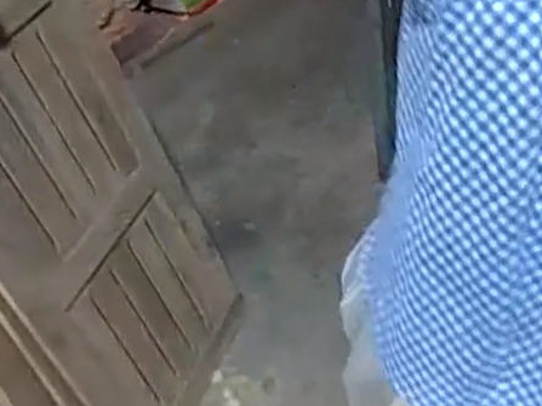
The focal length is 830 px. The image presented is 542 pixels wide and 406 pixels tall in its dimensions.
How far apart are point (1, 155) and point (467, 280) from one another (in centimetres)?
63.2

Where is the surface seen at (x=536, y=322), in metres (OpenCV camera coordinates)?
(0.313, 0.141, 0.983)

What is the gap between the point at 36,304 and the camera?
119.9 cm

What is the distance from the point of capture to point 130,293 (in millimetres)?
1350

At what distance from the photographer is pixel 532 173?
33.94 inches

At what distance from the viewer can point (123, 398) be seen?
1.38m

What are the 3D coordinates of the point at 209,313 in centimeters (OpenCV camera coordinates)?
(-11.1, 19.8, 150.8)

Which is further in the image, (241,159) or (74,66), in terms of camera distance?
(241,159)

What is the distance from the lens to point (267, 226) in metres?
1.84

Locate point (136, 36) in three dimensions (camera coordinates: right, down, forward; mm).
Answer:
(-406, -501, 2506)

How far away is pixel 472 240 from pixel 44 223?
607 millimetres

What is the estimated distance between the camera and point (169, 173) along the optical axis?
1.36 m

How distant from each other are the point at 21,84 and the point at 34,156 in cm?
10.6

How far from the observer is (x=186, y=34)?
2.40 metres

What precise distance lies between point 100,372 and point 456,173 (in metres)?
0.70

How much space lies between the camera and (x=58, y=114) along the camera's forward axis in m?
1.22

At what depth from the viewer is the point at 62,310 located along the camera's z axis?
4.086 ft

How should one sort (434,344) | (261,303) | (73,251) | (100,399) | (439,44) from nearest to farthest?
(439,44), (434,344), (73,251), (100,399), (261,303)

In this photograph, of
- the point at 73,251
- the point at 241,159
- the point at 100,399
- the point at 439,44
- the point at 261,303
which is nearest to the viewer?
the point at 439,44

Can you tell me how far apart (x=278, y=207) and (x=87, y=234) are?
662mm

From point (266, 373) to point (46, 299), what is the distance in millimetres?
505

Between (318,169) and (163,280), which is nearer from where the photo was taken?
(163,280)

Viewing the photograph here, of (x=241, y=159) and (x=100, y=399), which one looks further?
(x=241, y=159)
